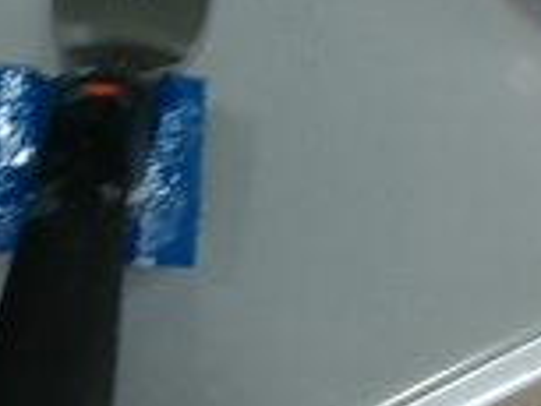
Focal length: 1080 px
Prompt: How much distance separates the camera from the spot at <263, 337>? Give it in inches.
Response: 10.5 in.

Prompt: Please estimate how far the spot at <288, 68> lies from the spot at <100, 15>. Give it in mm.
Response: 52 mm.

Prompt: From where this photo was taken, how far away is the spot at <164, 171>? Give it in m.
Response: 0.229 m.

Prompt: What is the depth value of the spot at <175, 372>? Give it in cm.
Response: 26.2 cm.

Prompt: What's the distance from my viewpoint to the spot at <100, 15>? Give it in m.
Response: 0.283 m.

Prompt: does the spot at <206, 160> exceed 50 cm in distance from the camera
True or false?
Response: False.

